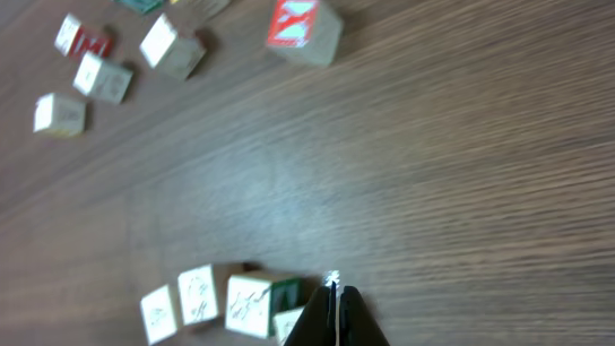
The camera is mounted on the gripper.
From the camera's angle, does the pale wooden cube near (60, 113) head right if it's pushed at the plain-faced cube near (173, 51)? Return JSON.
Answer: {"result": "yes"}
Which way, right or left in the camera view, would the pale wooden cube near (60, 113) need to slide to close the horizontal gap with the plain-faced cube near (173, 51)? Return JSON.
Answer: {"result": "right"}
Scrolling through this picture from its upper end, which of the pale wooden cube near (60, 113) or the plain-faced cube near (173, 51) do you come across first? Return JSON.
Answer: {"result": "the plain-faced cube"}
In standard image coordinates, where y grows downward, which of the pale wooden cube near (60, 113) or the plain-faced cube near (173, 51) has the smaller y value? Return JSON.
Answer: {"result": "the plain-faced cube"}
